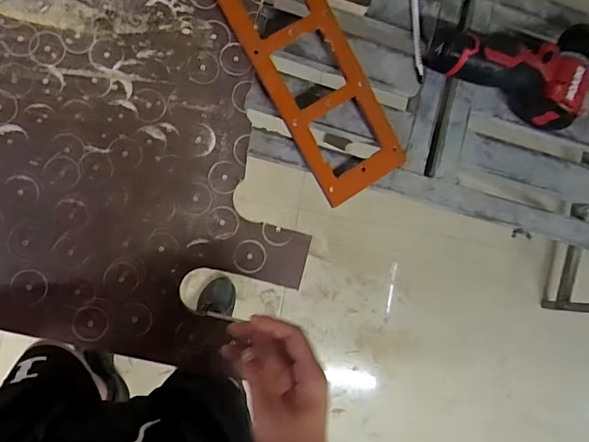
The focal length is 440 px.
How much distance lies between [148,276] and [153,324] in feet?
0.168

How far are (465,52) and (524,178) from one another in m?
0.181

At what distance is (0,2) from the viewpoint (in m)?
0.425

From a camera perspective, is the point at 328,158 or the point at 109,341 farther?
the point at 328,158

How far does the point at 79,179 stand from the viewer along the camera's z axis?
441 mm

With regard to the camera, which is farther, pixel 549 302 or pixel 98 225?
pixel 549 302

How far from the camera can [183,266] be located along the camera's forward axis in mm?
464

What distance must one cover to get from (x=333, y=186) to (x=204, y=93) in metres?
0.177

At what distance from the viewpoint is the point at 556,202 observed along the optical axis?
0.585 metres

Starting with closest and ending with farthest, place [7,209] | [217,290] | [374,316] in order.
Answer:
[7,209] < [217,290] < [374,316]

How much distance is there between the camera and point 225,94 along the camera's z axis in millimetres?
476

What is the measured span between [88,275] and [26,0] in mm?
288

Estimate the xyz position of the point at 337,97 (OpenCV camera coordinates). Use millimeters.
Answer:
(48, -140, 504)

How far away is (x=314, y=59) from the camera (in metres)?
0.519

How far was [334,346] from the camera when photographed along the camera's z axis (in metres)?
1.446

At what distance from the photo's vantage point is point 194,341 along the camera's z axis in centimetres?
46.5

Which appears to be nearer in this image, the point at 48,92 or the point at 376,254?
the point at 48,92

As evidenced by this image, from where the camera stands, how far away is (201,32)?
47.0cm

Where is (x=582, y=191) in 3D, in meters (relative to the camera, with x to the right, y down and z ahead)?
(0.364, -0.037, 0.584)

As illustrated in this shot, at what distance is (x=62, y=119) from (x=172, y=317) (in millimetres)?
236

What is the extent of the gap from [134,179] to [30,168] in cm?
10.2

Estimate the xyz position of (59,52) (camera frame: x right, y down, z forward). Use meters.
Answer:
(-0.242, -0.174, 0.438)

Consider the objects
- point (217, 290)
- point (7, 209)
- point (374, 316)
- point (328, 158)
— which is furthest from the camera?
point (374, 316)
